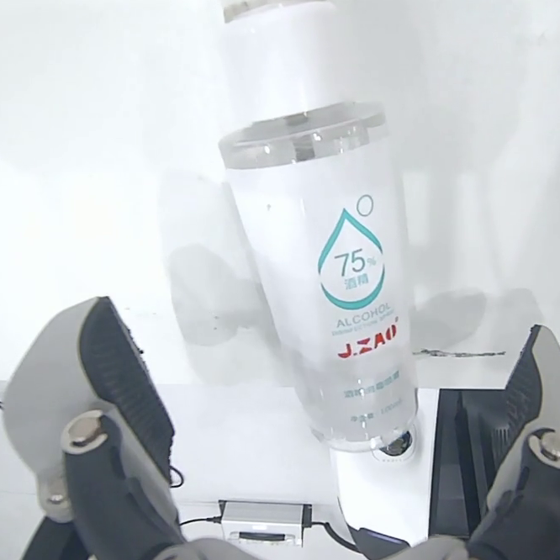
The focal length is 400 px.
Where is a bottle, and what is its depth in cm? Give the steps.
Location: (309, 162)
Opposite edges: (227, 177), (387, 138)
Size in the image = √((387 − 227)² + (177 − 138)²) = 165 px
Physical size ≈ 3.5 cm
Depth = focal length × physical size ÷ size in the image = 400 × 3.5 ÷ 165 = 8.5 cm
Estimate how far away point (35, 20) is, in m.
0.097
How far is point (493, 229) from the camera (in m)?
0.125
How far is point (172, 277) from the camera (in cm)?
13.7
